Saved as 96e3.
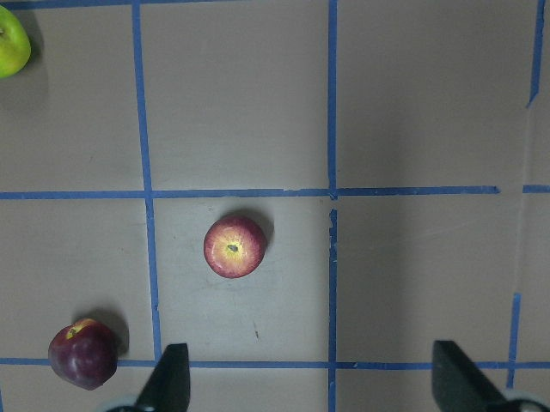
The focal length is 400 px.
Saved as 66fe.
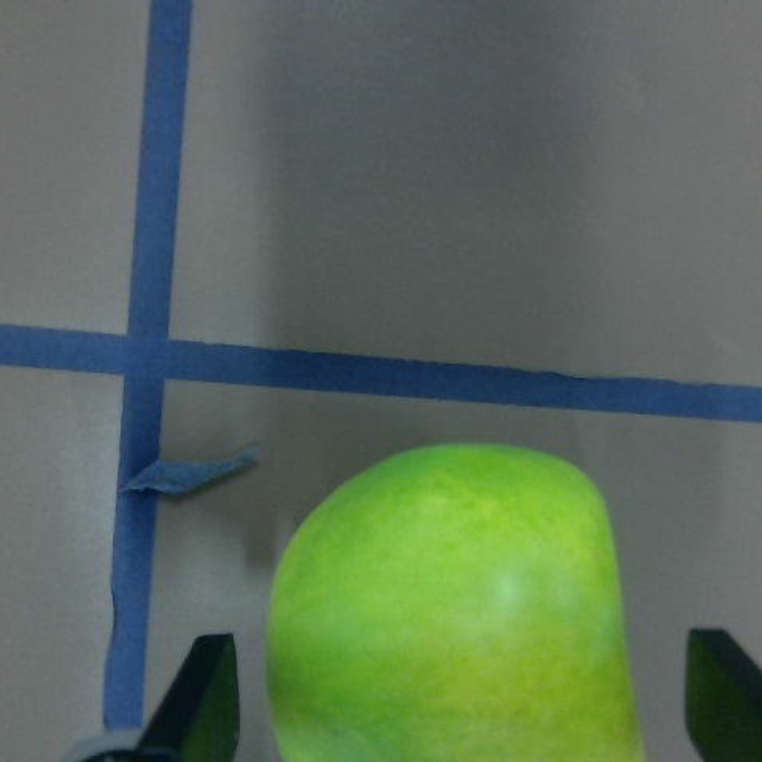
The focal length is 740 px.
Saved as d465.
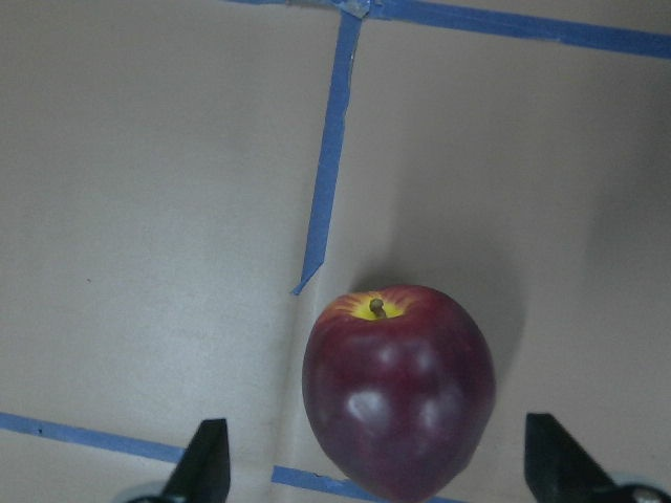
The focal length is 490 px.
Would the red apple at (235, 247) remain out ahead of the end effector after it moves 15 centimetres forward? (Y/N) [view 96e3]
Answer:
Y
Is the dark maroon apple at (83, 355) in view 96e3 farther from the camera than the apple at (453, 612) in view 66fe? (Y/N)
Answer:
Y
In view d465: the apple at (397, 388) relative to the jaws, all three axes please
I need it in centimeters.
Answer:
1.1 right; 0.3 up; 2.6 forward
